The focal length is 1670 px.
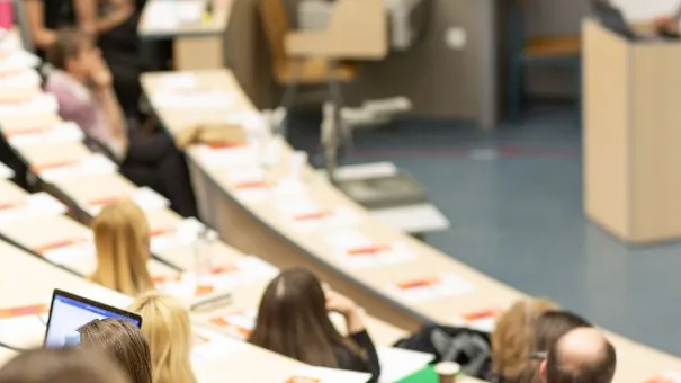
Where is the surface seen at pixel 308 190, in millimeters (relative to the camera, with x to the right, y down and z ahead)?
(-148, -3, 7838)

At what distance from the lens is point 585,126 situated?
973 centimetres

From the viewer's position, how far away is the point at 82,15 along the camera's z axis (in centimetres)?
1015

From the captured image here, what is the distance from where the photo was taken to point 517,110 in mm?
12141

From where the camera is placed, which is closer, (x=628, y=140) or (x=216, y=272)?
(x=216, y=272)

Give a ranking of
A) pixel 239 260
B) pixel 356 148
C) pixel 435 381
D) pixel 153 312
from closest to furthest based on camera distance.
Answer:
pixel 153 312
pixel 435 381
pixel 239 260
pixel 356 148

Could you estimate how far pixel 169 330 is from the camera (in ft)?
14.7

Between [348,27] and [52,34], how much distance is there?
2134mm

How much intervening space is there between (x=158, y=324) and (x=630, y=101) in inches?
199

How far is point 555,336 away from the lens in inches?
206

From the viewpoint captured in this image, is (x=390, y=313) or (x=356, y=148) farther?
(x=356, y=148)

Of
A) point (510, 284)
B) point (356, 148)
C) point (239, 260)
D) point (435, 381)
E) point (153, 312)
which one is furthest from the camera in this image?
point (356, 148)

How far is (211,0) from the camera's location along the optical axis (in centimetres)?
1078

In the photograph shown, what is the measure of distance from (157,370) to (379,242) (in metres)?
2.86

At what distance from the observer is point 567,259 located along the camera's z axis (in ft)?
29.9

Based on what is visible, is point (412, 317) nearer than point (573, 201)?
Yes

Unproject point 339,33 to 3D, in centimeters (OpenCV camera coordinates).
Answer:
(-1, -105, 1107)

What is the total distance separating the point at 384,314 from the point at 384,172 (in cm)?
259

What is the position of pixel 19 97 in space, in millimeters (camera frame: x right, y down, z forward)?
(-1646, -482, 8493)

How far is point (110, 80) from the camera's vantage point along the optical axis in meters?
9.51

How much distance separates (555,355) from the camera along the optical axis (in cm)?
435

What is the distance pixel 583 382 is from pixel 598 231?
5335mm

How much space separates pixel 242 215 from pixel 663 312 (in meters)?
2.12
